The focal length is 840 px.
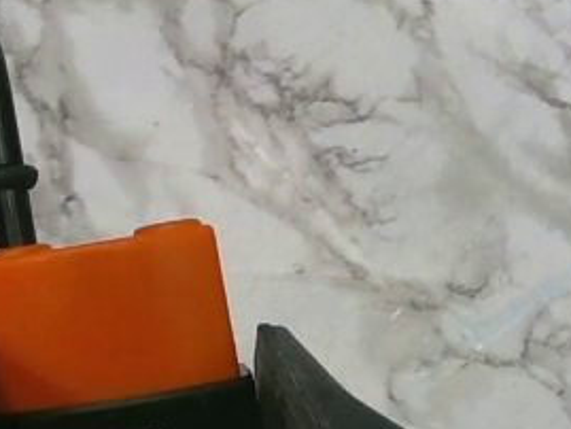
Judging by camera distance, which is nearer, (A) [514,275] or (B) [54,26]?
(A) [514,275]

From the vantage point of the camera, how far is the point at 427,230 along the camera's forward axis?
1.349ft

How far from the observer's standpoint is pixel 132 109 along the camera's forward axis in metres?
0.455

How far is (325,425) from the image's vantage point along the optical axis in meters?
0.096

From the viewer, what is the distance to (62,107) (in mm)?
462

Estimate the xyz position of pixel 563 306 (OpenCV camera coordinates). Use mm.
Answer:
(123, 42, 392)

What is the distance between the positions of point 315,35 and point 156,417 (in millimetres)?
350

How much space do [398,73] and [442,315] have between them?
0.126 m

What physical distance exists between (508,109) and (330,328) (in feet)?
0.450

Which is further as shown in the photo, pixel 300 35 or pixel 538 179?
pixel 300 35

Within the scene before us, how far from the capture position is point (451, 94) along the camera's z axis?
0.431 metres

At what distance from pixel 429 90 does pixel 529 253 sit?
0.095 meters

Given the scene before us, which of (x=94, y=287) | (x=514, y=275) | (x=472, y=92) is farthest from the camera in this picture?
(x=472, y=92)

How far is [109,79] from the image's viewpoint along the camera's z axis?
46.3cm

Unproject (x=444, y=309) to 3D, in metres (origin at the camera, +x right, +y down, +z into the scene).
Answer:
(0.072, 0.044, 0.399)

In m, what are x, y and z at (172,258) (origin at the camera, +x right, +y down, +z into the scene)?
(-0.018, 0.007, 0.132)

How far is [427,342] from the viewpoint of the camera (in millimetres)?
395

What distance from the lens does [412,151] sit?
0.424 m

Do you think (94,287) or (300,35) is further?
(300,35)

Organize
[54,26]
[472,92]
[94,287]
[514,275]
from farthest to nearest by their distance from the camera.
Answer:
[54,26] > [472,92] > [514,275] > [94,287]

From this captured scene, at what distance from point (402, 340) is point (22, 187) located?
0.282 metres

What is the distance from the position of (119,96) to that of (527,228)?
0.222m

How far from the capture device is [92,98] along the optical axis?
461 mm
